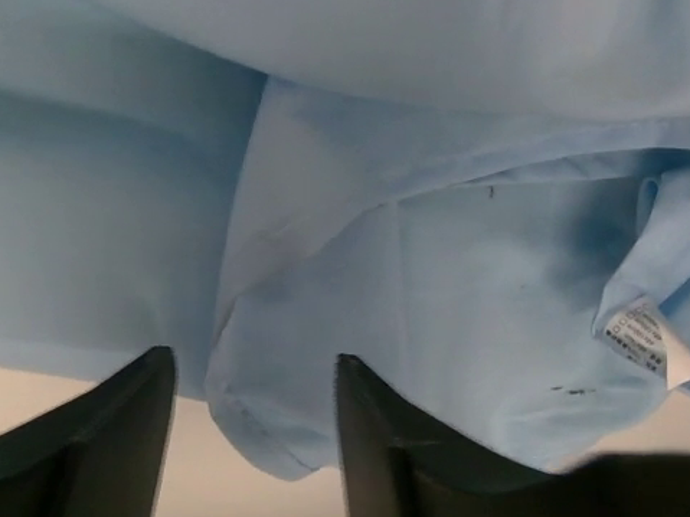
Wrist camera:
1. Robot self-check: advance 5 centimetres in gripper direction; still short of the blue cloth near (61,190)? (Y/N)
Y.
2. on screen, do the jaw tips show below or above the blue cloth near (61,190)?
Below.
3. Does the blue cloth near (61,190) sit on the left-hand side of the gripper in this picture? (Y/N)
Y.
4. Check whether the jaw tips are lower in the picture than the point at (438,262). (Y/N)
Y.
